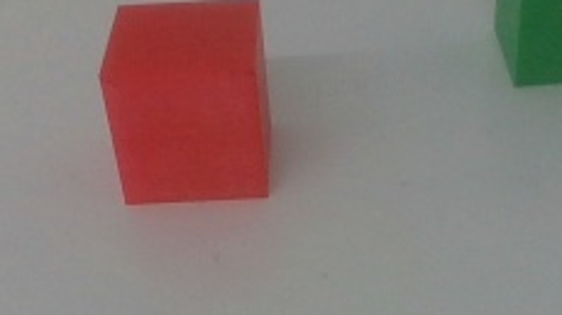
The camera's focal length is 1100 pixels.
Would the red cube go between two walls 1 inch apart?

No.

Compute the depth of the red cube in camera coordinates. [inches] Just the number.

13.8

